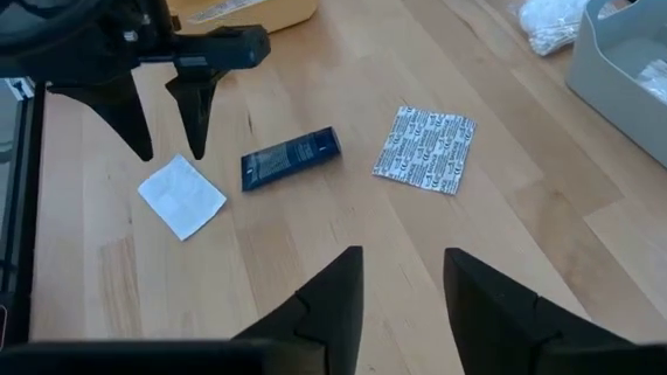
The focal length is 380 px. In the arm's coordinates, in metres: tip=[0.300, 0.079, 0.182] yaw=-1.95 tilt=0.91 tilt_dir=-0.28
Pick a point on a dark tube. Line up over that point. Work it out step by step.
Dark tube: at (290, 159)
Going straight down, the gripper lands at: (420, 364)
Gap right in the image ≈ -0.112 m
Gap up in the image ≈ 0.180 m
Image right, in the arm's axes = (cos(yaw), sin(yaw)) = (cos(-1.95), sin(-1.95)) = (-0.370, -0.929)
Image up, in the arm's axes = (-sin(yaw), cos(yaw)) = (0.929, -0.370)
Move = gap right × image right + gap up × image up = -0.112 × (-0.370, -0.929) + 0.180 × (0.929, -0.370) = (0.209, 0.037) m
Target = tip + move = (0.300, 0.079) + (0.209, 0.037) = (0.509, 0.116) m
Distance to move = √(0.209² + 0.037²) = 0.212 m
Lined up to begin with (within 0.02 m)? 0.212 ≥ 0.02, so no
